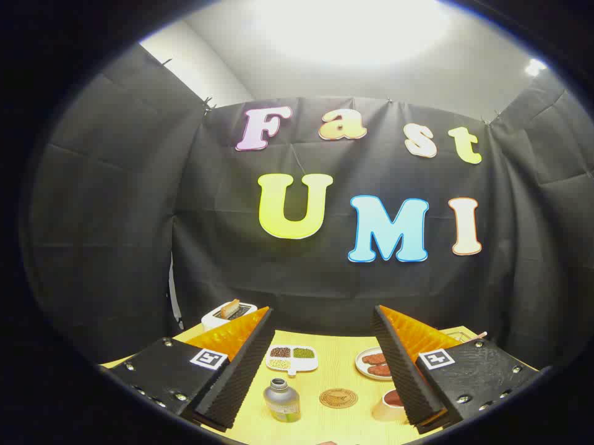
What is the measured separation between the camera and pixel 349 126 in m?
0.844

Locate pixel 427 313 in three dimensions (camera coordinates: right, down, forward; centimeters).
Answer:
(54.1, 45.0, 65.0)

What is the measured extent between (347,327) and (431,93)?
7.384 ft

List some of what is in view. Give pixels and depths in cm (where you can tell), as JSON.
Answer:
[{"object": "pale cup", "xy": [389, 404]}, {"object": "wooden table", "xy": [329, 368], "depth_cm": 43.7}, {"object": "white toaster", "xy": [226, 313], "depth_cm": 52.1}, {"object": "white divided dish", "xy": [291, 358], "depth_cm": 48.9}, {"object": "round brown coaster", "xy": [339, 397]}, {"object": "small grey bottle", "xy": [283, 401]}]

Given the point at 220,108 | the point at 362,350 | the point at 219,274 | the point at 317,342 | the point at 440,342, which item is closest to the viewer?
the point at 440,342

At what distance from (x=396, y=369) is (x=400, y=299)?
76.2cm

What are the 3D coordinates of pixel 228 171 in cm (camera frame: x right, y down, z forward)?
(-33.1, -27.4, 89.6)

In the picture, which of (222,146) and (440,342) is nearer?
(440,342)

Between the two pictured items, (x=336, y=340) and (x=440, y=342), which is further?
(x=336, y=340)

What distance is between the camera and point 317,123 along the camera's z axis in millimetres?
872

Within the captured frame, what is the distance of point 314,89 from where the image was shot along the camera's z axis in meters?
1.577

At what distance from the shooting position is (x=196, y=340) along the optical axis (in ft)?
0.283

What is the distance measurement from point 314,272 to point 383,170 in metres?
0.564

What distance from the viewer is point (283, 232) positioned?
802 mm

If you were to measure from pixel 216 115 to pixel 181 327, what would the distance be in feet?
4.699

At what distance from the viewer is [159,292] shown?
785 mm

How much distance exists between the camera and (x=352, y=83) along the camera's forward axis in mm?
1429

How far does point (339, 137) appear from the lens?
842 mm
